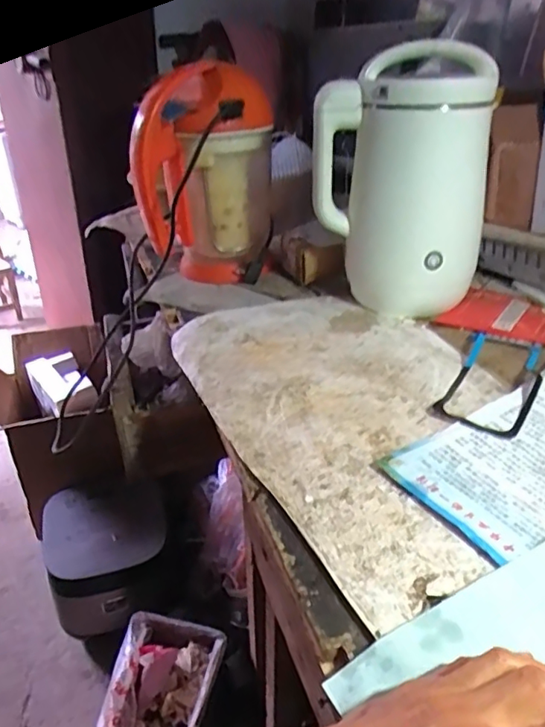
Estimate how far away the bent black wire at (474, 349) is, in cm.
56.8
